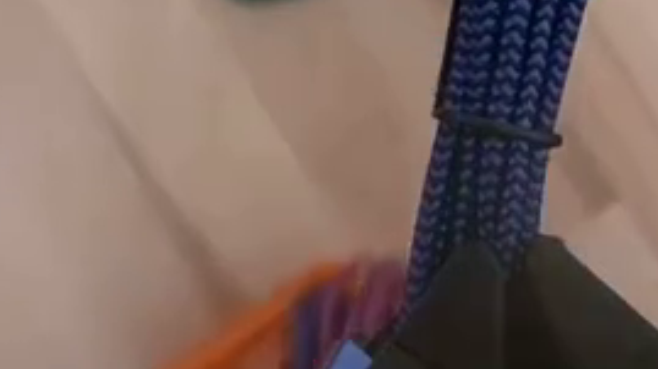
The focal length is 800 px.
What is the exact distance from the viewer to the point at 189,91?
29.5cm

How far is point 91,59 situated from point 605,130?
0.626ft

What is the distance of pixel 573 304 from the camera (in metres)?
0.082

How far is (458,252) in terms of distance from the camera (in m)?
0.098

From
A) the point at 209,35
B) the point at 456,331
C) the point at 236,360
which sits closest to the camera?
the point at 456,331

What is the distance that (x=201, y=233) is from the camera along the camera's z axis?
29.9cm

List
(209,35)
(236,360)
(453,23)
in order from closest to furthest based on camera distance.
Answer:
(453,23)
(236,360)
(209,35)

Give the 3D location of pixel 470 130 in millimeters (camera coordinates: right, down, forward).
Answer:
(19, -7, 106)

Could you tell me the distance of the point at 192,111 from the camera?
11.63 inches

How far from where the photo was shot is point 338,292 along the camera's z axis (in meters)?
0.227

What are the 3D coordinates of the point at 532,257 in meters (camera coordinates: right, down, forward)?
(0.025, 0.009, 0.096)

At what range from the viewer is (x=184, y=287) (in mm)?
301

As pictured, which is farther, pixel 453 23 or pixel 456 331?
pixel 453 23

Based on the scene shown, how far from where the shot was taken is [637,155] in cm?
29.1

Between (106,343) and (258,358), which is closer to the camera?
(258,358)

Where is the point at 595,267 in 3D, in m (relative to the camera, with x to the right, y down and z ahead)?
(0.102, 0.032, 0.296)

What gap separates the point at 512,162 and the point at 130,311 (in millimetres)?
224

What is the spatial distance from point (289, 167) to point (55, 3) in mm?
102

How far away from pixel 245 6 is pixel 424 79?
0.231 feet

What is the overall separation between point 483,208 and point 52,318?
0.235 meters

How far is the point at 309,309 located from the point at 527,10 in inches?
5.54

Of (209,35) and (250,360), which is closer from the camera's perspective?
(250,360)

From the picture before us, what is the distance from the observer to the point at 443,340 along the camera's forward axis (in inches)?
2.93
